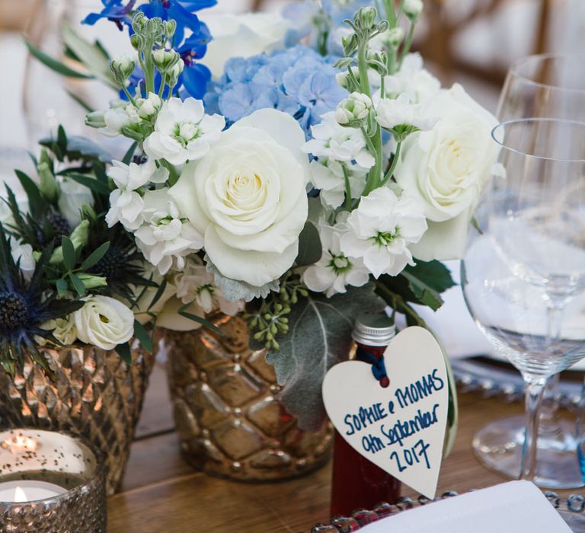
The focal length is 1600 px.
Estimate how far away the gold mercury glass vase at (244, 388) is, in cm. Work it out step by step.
Edge pixels: (241, 316), (241, 481)
Real span ≈ 10.0 cm
Apparent span = 481 − 316 = 165 px
Depth = focal length × real span / apparent span = 1600 × 10.0 / 165 = 97.0 cm
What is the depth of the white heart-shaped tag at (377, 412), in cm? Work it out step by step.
Edge pixels: (419, 326), (419, 493)
Real span ≈ 9.4 cm
Apparent span = 493 − 326 = 167 px
Depth = focal length × real span / apparent span = 1600 × 9.4 / 167 = 90.1 cm
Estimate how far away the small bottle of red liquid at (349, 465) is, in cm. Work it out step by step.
Edge pixels: (365, 315), (365, 509)
Real span ≈ 11.2 cm
Apparent span = 509 − 315 = 194 px
Depth = focal length × real span / apparent span = 1600 × 11.2 / 194 = 92.4 cm
